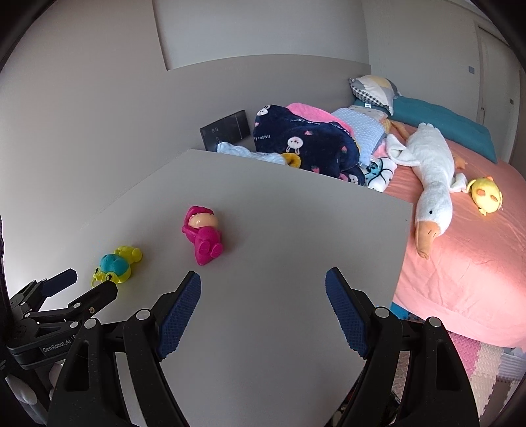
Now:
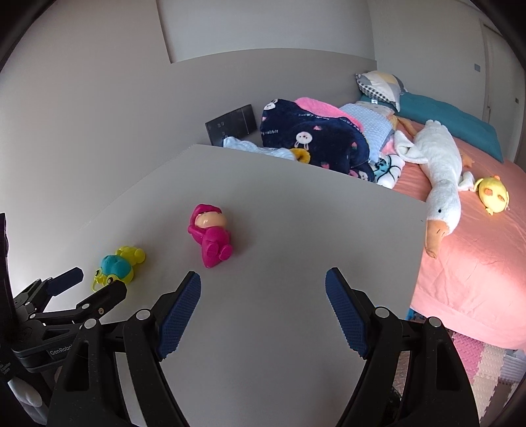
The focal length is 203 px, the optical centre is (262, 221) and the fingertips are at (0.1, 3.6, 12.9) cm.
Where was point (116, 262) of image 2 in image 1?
[114, 260]
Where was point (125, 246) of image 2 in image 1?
[123, 246]
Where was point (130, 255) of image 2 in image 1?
[128, 254]
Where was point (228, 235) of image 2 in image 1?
[219, 234]
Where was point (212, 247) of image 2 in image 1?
[204, 245]
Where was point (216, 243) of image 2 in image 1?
[208, 242]
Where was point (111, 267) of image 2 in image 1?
[110, 265]
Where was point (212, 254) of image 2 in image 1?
[203, 251]
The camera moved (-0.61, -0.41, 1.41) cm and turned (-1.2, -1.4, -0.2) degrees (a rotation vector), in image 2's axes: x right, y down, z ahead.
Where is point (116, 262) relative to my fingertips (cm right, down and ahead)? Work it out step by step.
Match in image 1: (114, 260)
Lens distortion: too large to triangulate
Estimated depth ≈ 17.7 cm
Right of the camera ≈ -16.2 cm
Down from the camera ≈ 4.5 cm
From the fingertips = (right, down, depth) − fingertips = (-16.2, 4.5, 17.7) − (0.1, 3.6, 12.9) = (-16.3, 0.9, 4.8) cm
Between the fingers? no
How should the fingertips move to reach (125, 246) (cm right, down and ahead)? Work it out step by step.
Match in image 1: (123, 246)
Lens distortion: too large to triangulate
Estimated depth ≈ 21.0 cm
Right of the camera ≈ -17.3 cm
Down from the camera ≈ 3.2 cm
From the fingertips = (right, down, depth) − fingertips = (-17.3, 3.2, 21.0) − (0.1, 3.6, 12.9) = (-17.4, -0.4, 8.1) cm
Between the fingers? no
